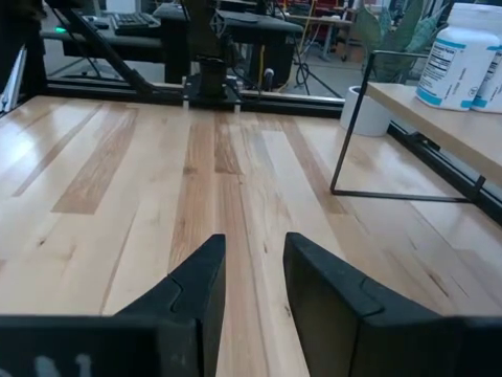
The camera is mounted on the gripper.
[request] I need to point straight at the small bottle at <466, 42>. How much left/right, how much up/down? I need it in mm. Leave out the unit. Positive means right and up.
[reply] 192, 75
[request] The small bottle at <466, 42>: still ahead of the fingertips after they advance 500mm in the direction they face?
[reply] No
